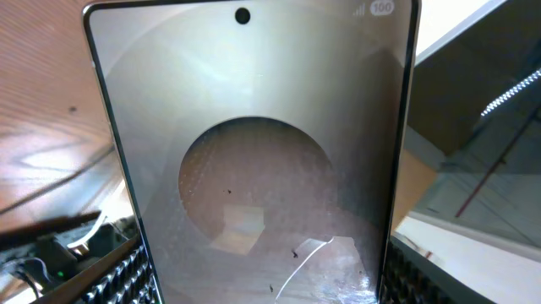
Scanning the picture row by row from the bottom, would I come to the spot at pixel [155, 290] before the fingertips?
yes
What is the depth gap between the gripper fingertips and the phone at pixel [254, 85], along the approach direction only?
0.007 m
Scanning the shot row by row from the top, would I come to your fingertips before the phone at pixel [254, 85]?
no
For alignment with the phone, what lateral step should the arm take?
left 0.004 m
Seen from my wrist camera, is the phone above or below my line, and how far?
up 0.055 m
